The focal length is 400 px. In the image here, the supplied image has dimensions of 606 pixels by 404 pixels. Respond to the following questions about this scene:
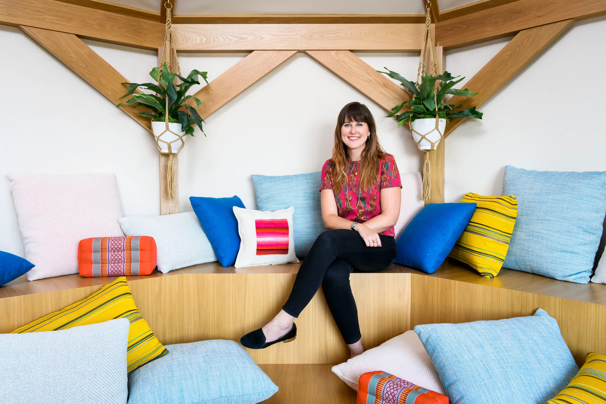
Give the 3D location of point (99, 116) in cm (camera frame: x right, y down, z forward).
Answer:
(-135, -57, 266)

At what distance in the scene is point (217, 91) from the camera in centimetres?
283

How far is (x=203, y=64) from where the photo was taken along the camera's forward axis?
2.96 meters

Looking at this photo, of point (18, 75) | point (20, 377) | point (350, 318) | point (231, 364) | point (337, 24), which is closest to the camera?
point (20, 377)

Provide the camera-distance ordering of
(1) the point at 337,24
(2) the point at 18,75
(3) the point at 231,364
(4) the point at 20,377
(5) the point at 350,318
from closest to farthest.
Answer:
(4) the point at 20,377 < (3) the point at 231,364 < (5) the point at 350,318 < (2) the point at 18,75 < (1) the point at 337,24

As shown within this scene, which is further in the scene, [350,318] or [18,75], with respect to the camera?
[18,75]

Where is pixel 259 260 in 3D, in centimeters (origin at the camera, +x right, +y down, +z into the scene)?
(-26, 34, 237)

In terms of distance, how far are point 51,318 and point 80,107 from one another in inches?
58.6

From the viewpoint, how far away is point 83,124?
261 cm

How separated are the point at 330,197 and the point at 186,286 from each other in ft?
3.16

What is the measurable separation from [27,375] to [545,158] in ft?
9.04

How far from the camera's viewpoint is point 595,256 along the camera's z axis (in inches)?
86.1

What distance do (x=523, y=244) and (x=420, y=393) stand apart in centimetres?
118

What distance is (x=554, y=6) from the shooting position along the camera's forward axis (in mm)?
2311

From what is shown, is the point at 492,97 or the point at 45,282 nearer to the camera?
the point at 45,282

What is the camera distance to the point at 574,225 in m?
2.05

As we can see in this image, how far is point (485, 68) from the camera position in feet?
8.57

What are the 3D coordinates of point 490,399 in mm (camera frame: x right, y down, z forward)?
(646, 682, 1382)

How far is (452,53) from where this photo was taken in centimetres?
290

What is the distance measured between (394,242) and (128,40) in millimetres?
2177

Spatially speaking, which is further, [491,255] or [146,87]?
[146,87]

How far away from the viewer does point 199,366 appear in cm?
160

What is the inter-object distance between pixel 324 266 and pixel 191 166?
1.49 metres
